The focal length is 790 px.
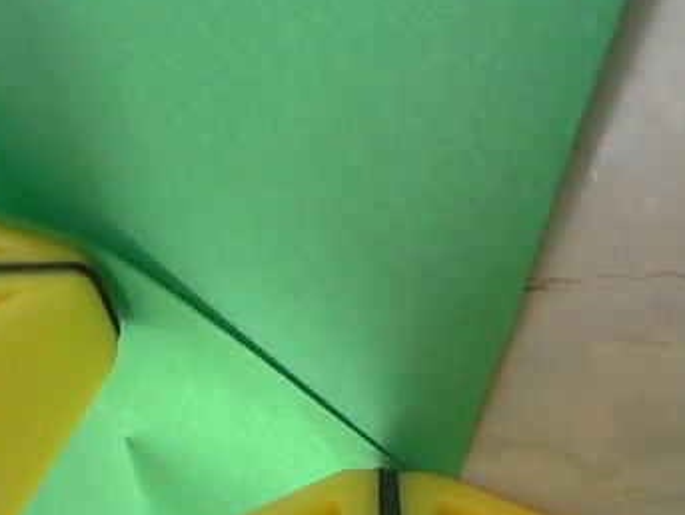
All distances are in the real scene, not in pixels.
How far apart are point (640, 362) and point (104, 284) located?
0.252 ft

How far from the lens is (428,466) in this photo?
8.9 centimetres

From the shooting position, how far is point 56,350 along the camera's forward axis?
0.343ft

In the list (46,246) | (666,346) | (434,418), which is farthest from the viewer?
(46,246)

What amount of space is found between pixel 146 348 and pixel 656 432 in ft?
0.244

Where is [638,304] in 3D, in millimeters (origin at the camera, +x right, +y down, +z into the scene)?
(23, 4, 61)

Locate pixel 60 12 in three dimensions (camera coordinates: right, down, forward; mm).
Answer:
(-34, -30, 95)

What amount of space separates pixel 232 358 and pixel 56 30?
0.047m

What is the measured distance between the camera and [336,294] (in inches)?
3.35

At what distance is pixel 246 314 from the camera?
0.320 ft

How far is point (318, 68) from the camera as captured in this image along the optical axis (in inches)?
2.82

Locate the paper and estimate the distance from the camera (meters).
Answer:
[290,34], 0.072 meters

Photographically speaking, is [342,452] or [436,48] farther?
[342,452]

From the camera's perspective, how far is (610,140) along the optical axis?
56 mm

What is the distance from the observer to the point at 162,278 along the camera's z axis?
0.106m

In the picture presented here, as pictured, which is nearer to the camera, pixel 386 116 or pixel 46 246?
pixel 386 116

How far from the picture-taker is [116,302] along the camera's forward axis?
115 millimetres

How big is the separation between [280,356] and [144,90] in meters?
0.035
